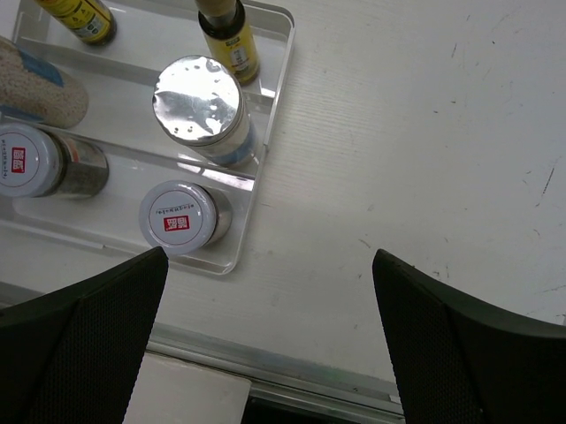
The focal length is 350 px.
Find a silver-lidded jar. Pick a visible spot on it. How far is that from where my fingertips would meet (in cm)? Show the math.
Where the fingertips would meet: at (268, 255), depth ≈ 14.9 cm
Silver-lidded jar: at (199, 105), depth ≈ 22.3 cm
Ahead = object depth - fingertip depth = 22.3 - 14.9 = 7.4 cm
Right of the fingertips ≈ -4.8 cm
Down from the fingertips ≈ -8.9 cm
Distance = √(ahead² + right² + down²) = √(7.4² + (-4.8)² + (-8.9)²) = 12.5 cm
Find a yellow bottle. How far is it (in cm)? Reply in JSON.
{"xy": [223, 21], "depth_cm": 25.2}
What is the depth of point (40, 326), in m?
0.07
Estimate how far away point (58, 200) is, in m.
0.38
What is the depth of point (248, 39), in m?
0.29
